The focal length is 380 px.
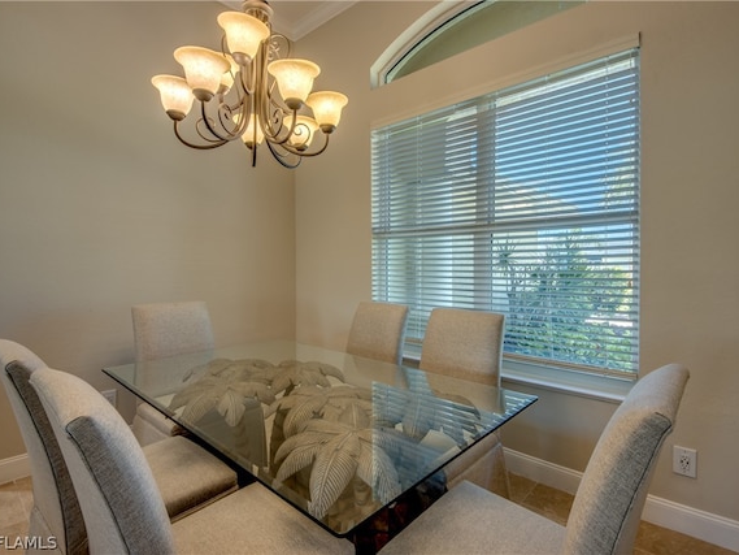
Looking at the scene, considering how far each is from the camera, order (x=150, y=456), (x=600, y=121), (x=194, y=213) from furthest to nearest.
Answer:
1. (x=194, y=213)
2. (x=600, y=121)
3. (x=150, y=456)

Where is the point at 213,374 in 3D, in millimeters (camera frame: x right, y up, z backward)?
(-759, -476, -1896)

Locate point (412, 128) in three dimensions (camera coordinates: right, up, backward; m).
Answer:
(0.31, 1.07, -2.72)

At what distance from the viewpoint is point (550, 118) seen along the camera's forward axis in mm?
2095

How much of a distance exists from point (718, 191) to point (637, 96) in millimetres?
585

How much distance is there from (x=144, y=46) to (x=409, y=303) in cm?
253

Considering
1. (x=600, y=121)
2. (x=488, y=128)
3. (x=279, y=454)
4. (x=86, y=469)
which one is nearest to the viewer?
(x=86, y=469)

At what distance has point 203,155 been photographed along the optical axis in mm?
2961

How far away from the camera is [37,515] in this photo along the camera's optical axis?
1290mm

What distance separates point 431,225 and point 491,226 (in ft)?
1.47

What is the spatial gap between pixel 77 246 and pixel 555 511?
10.1ft

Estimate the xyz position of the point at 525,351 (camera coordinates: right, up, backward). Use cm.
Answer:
(92, -43, -222)

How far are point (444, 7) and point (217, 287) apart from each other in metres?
2.59

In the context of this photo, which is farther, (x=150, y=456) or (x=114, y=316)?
(x=114, y=316)

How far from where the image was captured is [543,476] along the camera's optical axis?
2118mm

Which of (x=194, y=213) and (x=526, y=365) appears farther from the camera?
(x=194, y=213)

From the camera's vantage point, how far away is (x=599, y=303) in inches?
76.5

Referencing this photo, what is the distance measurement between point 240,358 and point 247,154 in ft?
5.91

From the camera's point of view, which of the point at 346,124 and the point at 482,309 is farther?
the point at 346,124

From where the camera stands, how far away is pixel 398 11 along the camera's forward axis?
2.70 m

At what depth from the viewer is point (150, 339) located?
225 cm

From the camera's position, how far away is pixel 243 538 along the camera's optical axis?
1.03m

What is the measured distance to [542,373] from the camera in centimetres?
218
